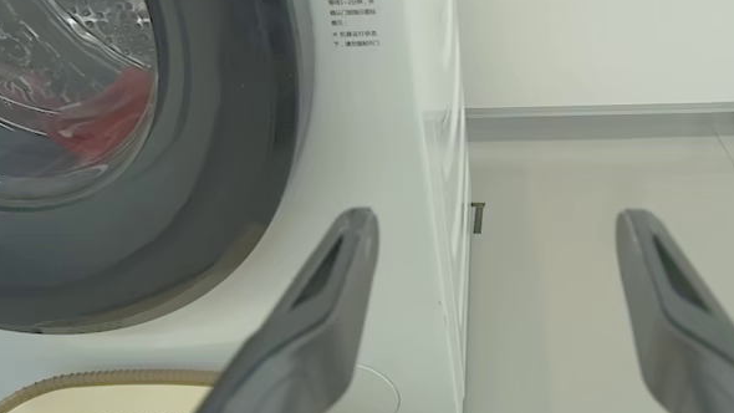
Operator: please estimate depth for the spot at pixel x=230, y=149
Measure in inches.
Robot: 15.1 inches
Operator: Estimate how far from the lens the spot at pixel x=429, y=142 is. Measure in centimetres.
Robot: 41.9 centimetres
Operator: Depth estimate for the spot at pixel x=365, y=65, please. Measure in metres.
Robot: 0.377 metres
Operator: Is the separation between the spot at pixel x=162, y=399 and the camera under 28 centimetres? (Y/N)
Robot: N
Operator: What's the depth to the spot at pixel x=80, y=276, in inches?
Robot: 18.1 inches
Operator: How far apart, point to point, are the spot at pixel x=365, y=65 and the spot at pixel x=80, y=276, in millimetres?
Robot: 250 millimetres
